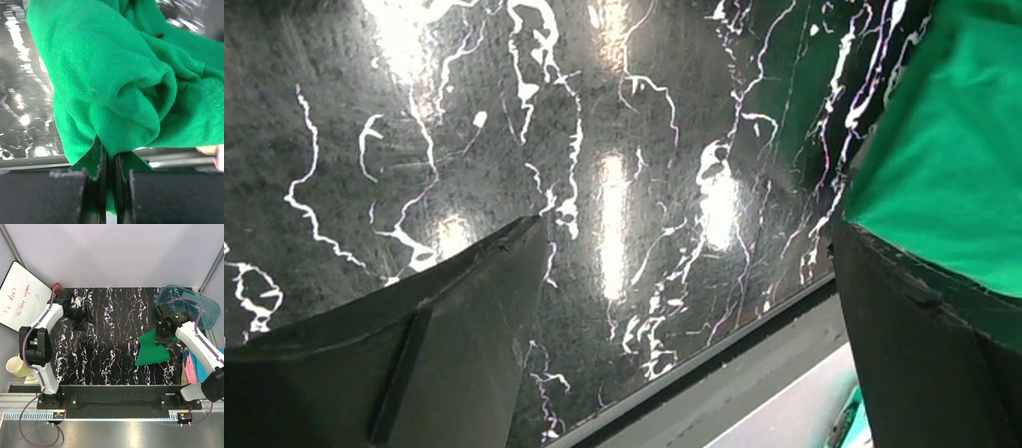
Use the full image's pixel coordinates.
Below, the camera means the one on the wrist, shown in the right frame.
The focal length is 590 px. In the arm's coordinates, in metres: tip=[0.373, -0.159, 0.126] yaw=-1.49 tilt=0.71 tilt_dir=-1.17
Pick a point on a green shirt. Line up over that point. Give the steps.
Green shirt: at (1014, 162)
Going straight down, the gripper lands at: (502, 55)
Error right in the picture: about 0.274 m
Error up in the picture: about -0.124 m
Picture right, in the arm's axes = (cos(yaw), sin(yaw)) = (cos(-1.49), sin(-1.49)) = (0.081, -0.997)
Picture up, in the arm's axes = (-sin(yaw), cos(yaw)) = (0.997, 0.081)
Move = error right * picture right + error up * picture up = 0.274 * (0.081, -0.997) + (-0.124) * (0.997, 0.081) = (-0.101, -0.283) m
Target = tip + move = (0.373, -0.159) + (-0.101, -0.283) = (0.272, -0.442) m
Length of the move = sqrt((-0.101)^2 + (-0.283)^2) = 0.300 m
Lined up before the move (within 0.02 m)? 0.300 >= 0.02, so no
